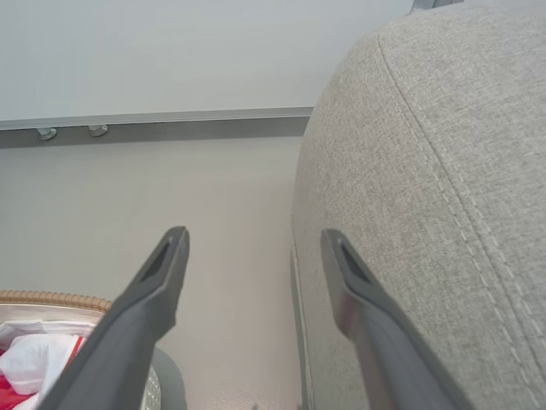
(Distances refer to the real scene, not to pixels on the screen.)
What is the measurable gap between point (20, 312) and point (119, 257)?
7.44 inches

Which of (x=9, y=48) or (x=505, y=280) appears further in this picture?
(x=9, y=48)

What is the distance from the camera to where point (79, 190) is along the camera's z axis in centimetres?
56.4

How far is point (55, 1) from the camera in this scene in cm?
42.6

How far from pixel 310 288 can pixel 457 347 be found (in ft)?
0.467

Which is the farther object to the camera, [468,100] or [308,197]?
[308,197]

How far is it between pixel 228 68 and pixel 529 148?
0.470m

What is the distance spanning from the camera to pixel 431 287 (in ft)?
0.458

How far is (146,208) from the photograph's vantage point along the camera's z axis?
542 mm

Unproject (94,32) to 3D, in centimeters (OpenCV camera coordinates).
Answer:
(-26.2, -25.6, 46.6)

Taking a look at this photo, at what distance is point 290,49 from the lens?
1.715 feet

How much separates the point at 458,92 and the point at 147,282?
0.177m

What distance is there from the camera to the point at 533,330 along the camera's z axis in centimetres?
11.2

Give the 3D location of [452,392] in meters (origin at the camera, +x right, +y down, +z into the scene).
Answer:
(0.031, 0.033, 0.059)

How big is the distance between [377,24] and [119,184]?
493 mm

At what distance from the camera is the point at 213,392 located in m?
0.380

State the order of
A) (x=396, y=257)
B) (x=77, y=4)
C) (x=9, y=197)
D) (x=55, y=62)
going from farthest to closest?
(x=9, y=197) → (x=55, y=62) → (x=77, y=4) → (x=396, y=257)

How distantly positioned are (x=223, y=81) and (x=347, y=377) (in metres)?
0.493

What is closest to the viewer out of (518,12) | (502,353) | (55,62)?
(502,353)

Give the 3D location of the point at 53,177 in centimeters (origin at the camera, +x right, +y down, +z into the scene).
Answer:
(-40.9, -5.1, 58.1)

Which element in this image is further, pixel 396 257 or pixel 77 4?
pixel 77 4

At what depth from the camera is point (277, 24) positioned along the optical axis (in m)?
0.490

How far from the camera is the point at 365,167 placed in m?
0.196
